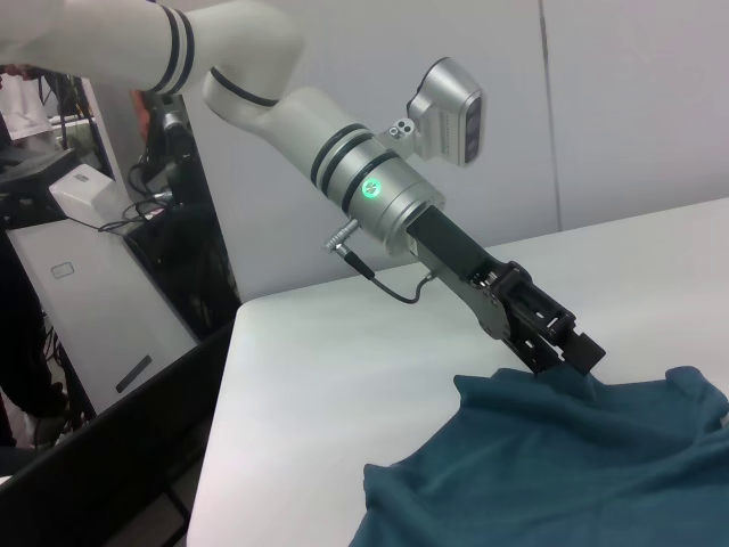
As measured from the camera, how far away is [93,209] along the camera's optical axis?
1.815 metres

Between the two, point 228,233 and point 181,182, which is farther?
point 181,182

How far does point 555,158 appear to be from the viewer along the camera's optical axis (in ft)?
2.849

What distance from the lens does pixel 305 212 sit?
0.839 metres

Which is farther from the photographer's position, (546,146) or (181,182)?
(181,182)

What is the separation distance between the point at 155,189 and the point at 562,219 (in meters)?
1.085

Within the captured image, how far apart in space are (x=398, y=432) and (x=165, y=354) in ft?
5.362

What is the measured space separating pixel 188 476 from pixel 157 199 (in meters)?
0.969

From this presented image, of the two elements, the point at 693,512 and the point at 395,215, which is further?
the point at 395,215

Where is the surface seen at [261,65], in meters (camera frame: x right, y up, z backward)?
(-0.081, 0.157, -0.517)

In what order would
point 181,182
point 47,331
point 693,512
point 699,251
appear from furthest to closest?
1. point 47,331
2. point 181,182
3. point 699,251
4. point 693,512

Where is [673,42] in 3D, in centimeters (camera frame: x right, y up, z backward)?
(35.5, 27.4, -81.6)

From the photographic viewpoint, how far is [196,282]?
1.936 meters

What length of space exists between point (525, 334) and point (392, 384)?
13.2cm

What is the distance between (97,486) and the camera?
721 mm

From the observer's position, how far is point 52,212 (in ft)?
6.000

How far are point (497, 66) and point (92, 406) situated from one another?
67.88 inches

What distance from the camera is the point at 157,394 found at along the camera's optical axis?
763 millimetres

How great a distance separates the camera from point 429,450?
0.467 meters

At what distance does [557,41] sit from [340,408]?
0.517 metres

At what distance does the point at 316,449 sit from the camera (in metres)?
0.513

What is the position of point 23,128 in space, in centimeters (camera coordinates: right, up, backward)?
(-103.0, 44.0, -206.9)

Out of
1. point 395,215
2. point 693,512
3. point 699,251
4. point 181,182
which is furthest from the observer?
point 181,182
